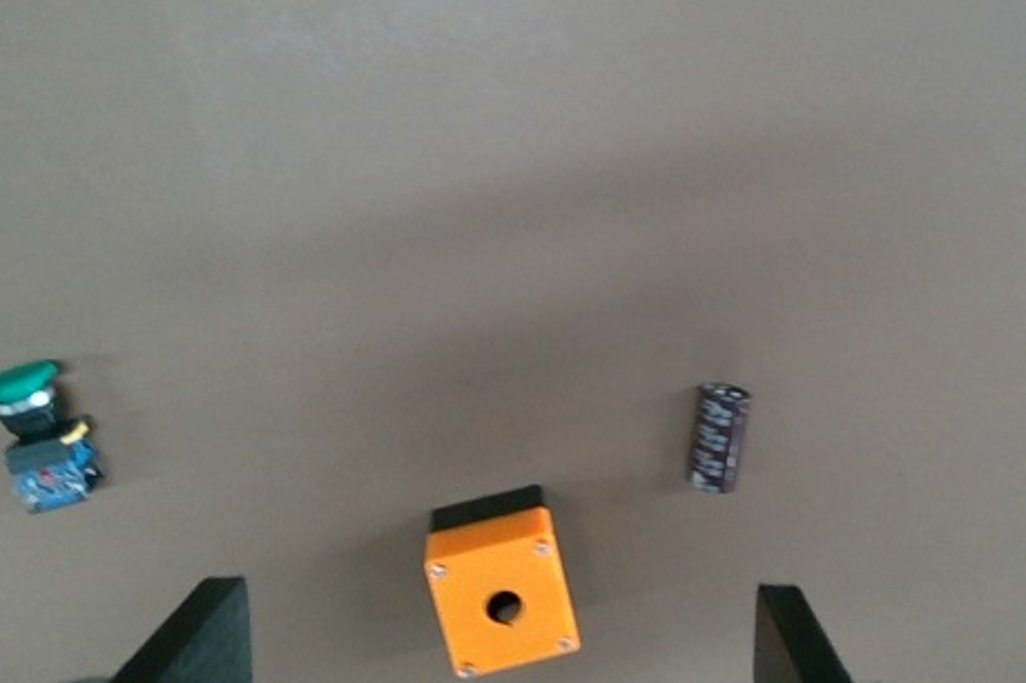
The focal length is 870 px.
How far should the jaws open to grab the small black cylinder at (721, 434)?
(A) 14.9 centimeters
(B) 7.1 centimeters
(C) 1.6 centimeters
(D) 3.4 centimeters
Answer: (D) 3.4 centimeters
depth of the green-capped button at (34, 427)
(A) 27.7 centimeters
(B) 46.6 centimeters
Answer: (B) 46.6 centimeters
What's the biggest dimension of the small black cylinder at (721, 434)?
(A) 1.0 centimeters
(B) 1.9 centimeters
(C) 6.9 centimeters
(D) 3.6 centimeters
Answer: (C) 6.9 centimeters
